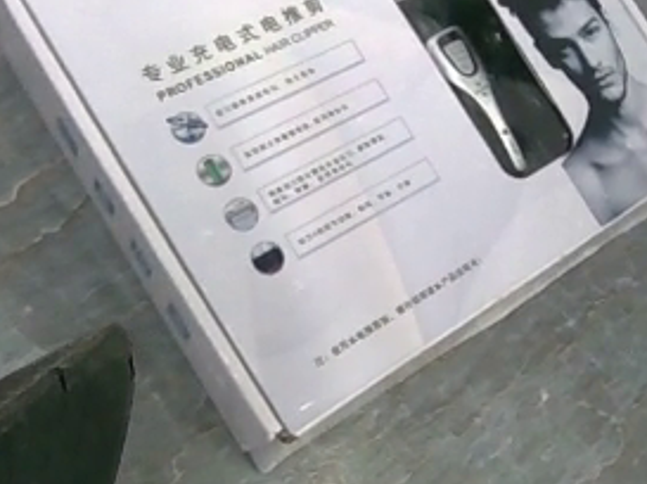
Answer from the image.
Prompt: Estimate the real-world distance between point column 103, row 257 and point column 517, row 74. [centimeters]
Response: 20.3 cm

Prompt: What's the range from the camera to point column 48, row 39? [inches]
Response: 14.3 in

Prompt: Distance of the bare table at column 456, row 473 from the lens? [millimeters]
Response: 425 mm

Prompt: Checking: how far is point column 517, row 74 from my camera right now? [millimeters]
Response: 423 mm

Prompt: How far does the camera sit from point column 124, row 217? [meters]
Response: 0.369 m

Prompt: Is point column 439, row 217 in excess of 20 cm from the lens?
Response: yep

